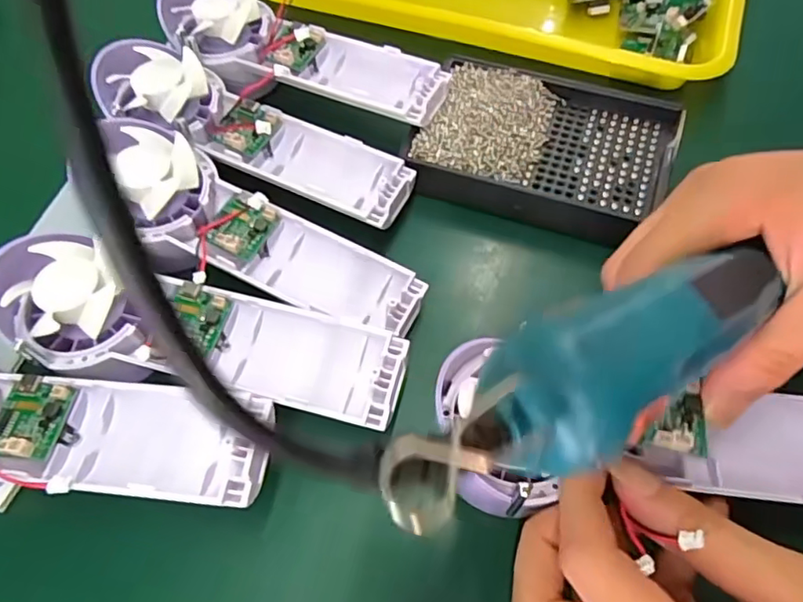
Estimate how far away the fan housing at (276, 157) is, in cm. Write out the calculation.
Edge pixels: (93, 60), (411, 191)
True size ≈ 17.8 cm
Apparent size = sqrt((411 - 93)^2 + (191 - 60)^2) = 344 px
Focal length ≈ 570 px
Depth = focal length * true size / apparent size = 570 * 17.8 / 344 = 29.5 cm
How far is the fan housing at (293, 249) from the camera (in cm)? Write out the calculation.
Edge pixels: (101, 130), (415, 317)
True size ≈ 17.6 cm
Apparent size = sqrt((415 - 101)^2 + (317 - 130)^2) = 365 px
Depth = focal length * true size / apparent size = 570 * 17.6 / 365 = 27.5 cm
